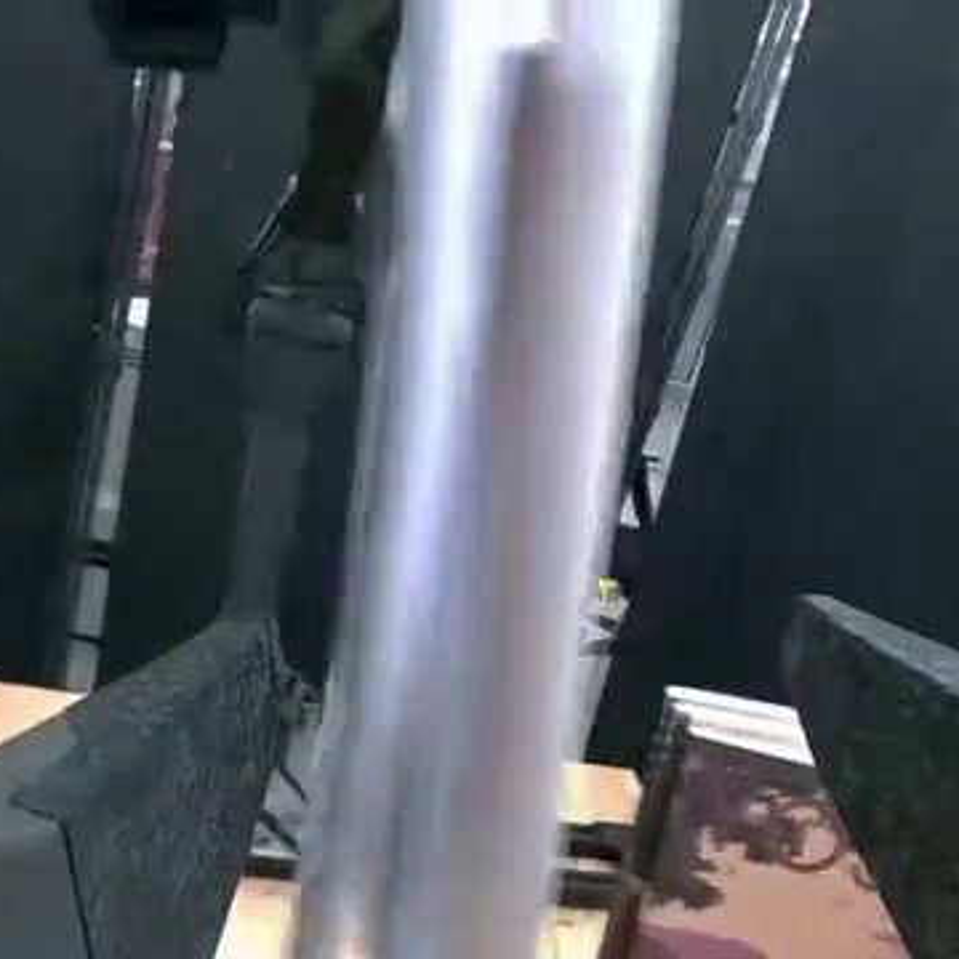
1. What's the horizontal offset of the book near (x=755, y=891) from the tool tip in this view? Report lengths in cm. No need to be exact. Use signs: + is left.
-8
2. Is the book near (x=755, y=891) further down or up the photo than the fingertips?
down
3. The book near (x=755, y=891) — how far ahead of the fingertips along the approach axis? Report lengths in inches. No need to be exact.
4
